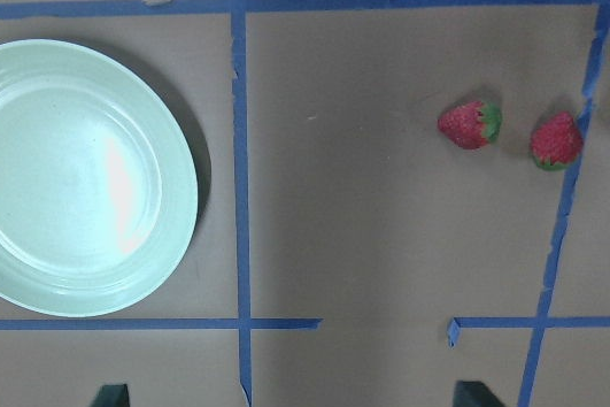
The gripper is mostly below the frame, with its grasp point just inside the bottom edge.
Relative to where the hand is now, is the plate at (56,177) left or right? Pretty sure it's left.
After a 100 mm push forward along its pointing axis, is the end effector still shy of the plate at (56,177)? Yes.
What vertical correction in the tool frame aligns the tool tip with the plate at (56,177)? Shift 52 mm up.
